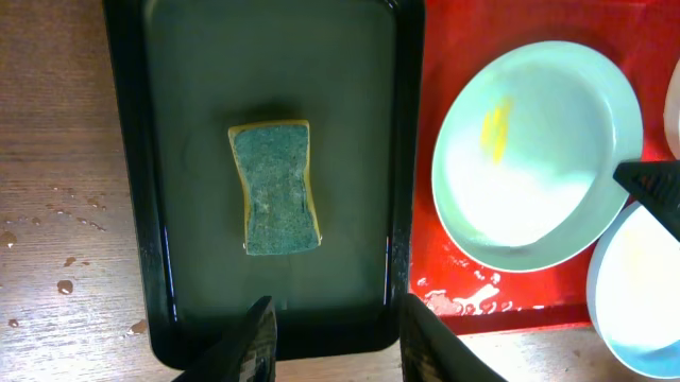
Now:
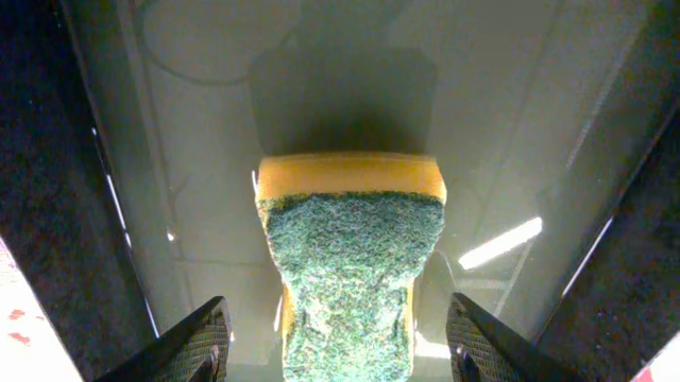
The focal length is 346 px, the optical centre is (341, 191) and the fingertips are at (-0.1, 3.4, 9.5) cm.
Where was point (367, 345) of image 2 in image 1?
[288, 212]
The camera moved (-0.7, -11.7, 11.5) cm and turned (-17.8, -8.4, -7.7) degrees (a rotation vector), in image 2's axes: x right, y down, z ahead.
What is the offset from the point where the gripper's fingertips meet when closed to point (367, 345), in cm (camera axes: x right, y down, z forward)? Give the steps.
Match in image 1: (288, 212)
Lens distortion: small
With the camera's turn undone = (288, 212) rotated by (17.8, 8.4, 7.7) degrees = (344, 99)
Disparity in y = 99 - 345 = -246 px
Pixels from centre = 99 - 191 = -92 px
Depth = (focal length · move down - pixels from centre · move ahead) / disparity = (346 · (-11.7) - (-92) · 11.5) / (-246) = (-4048.2 - (-1058)) / (-246) = -2990.2 / (-246) = 12.2 cm
Right of the camera = (x - centre x) · depth / focal length = (367 - 341) · 12.2 / 346 = 0.9 cm
Down from the camera = (y - centre y) · depth / focal length = (345 - 191) · 12.2 / 346 = 5.4 cm
From the fingertips = (right, down, depth) - fingertips = (0.9, 5.4, 12.2) - (-0.1, 3.4, 9.5) = (1.0, 2.0, 2.7) cm
Between the fingers? no
